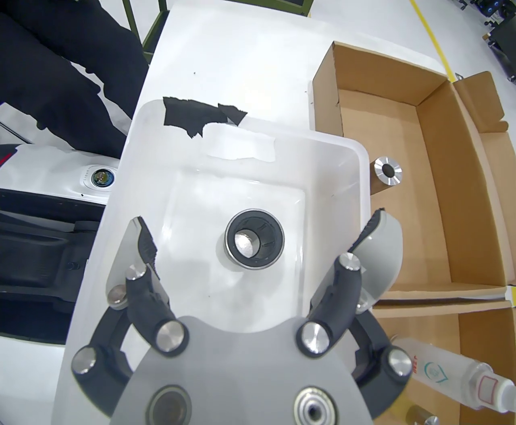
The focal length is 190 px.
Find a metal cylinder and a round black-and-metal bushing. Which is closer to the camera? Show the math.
Metal cylinder: pixel (385, 172), depth ≈ 22.3 cm
Round black-and-metal bushing: pixel (269, 236), depth ≈ 18.0 cm
Compare the depths: 18.0 < 22.3
Closer: round black-and-metal bushing
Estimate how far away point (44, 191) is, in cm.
40.7
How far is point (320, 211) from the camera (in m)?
0.226
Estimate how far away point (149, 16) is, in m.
1.047
